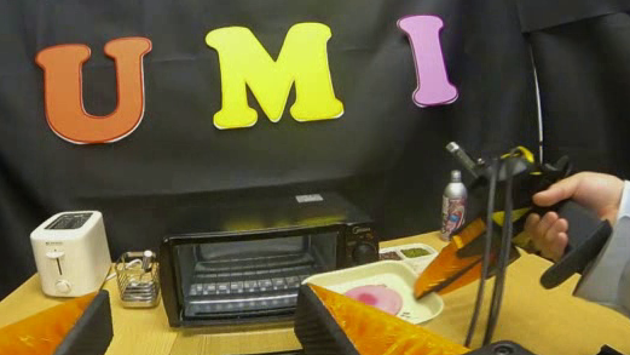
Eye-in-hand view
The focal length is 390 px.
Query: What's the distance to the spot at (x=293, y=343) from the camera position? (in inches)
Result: 22 inches.
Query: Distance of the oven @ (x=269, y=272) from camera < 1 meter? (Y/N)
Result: Y.
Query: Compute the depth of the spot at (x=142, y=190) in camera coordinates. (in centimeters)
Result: 89 centimeters.
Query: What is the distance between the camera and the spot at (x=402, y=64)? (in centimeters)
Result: 101 centimeters.
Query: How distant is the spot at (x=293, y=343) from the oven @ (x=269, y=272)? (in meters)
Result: 0.19 meters.
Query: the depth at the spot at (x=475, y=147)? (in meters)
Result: 1.11 meters.
